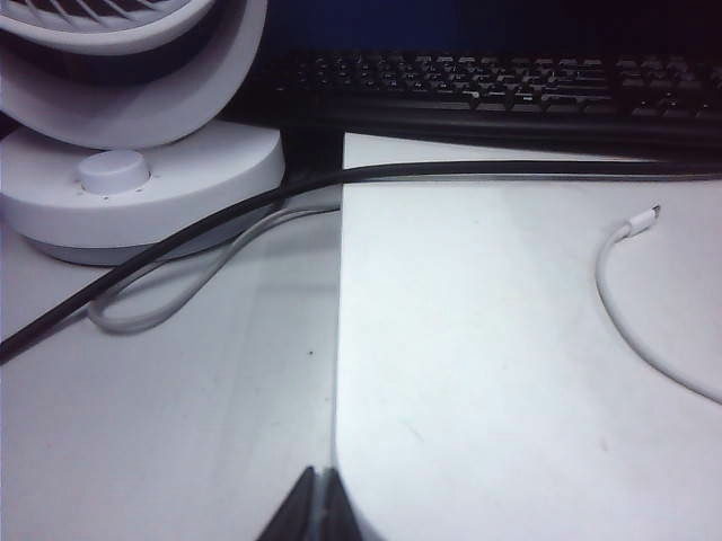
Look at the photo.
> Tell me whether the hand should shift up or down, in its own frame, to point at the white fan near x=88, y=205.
Down
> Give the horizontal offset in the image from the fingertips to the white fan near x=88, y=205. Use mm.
Left 157 millimeters
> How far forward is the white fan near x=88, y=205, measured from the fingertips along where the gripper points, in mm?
Roughly 215 millimeters
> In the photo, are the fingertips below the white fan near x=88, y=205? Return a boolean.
True
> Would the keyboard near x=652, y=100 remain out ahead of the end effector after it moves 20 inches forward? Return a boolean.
False
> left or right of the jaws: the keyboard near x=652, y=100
Right
